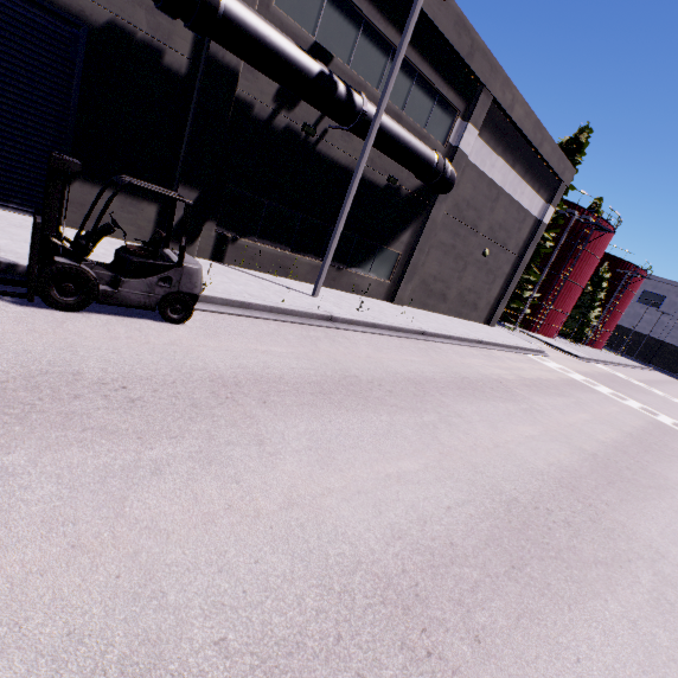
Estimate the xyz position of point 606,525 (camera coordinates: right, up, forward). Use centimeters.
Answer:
(422, -296, 584)

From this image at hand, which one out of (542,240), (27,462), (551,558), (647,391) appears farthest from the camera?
(542,240)

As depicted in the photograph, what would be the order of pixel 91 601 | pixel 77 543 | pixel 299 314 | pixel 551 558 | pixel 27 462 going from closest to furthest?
1. pixel 91 601
2. pixel 77 543
3. pixel 27 462
4. pixel 551 558
5. pixel 299 314

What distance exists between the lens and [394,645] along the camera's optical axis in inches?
110

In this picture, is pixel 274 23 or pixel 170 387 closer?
pixel 170 387

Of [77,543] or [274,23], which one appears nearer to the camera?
[77,543]

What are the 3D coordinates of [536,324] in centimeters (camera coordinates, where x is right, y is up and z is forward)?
(2029, 142, 3900)

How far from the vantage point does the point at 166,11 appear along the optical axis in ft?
28.1

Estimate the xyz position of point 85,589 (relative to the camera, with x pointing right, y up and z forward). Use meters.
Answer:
(-1.66, -1.65, 2.43)

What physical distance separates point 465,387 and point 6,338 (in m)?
9.67

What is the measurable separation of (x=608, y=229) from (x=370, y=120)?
107 ft

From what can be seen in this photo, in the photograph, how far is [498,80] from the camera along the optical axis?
55.1 feet

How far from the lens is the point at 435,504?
4737mm

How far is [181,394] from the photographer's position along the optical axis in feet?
16.5

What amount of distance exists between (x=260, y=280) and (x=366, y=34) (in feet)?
28.6

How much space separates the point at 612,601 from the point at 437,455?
103 inches

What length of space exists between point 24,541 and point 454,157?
18923mm

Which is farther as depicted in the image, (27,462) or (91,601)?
(27,462)

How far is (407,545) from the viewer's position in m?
3.86

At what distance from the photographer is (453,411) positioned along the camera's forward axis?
8226 mm

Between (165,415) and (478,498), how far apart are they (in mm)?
4304

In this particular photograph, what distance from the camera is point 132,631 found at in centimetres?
230

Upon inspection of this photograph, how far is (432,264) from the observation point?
65.7ft
